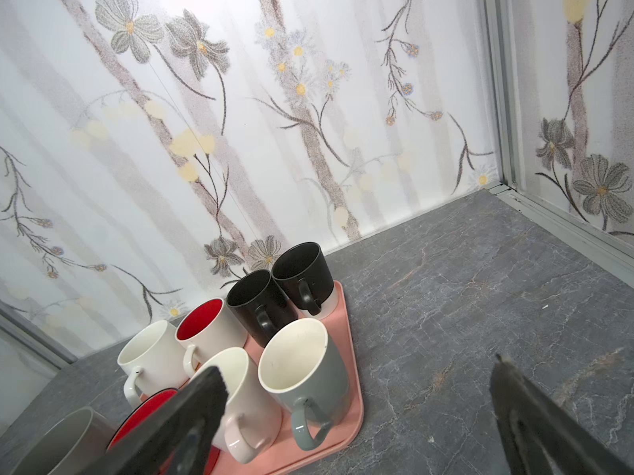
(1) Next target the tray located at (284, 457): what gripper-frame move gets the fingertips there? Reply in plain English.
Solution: Roughly 0.081 metres to the left, 0.269 metres down and 0.102 metres forward.
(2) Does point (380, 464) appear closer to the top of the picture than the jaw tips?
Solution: No.
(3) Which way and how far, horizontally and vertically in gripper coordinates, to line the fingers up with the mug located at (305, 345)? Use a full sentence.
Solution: Move the gripper 0.059 metres to the left and 0.177 metres down.
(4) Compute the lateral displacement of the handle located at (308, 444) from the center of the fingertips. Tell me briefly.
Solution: It's 0.041 metres to the left.
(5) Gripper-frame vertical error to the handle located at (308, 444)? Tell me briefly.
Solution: Go 0.176 metres down.
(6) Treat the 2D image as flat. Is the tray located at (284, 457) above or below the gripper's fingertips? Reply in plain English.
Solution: In the 2D image, the tray located at (284, 457) is below the gripper's fingertips.
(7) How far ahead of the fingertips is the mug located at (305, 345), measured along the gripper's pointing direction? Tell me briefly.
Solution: About 0.169 metres.
